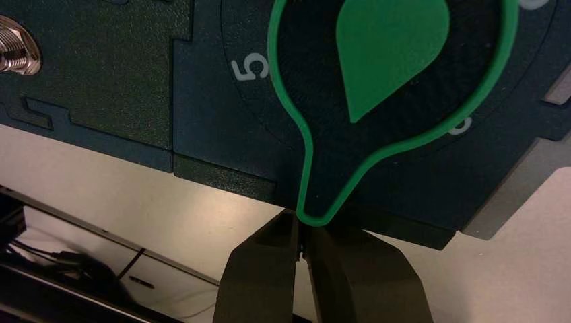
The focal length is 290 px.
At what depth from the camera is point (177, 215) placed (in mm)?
244

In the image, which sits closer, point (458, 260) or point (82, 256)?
point (458, 260)

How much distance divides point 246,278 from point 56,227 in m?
0.500

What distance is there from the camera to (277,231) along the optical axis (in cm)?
9.9

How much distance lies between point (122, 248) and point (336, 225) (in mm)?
436

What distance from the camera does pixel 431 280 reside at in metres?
0.228

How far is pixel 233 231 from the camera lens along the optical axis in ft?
0.791

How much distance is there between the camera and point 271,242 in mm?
90

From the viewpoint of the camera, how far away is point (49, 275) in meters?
0.333

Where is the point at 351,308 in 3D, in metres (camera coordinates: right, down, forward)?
(0.017, 0.036, 0.070)

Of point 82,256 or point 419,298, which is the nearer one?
point 419,298

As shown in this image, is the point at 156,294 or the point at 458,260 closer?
the point at 458,260

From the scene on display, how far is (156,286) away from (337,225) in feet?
1.546

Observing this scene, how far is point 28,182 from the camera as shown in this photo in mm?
259

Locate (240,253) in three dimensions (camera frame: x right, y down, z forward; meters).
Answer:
(-0.013, 0.027, 0.083)

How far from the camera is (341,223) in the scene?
0.348ft

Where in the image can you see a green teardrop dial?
[377, 88]

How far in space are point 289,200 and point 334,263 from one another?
41mm
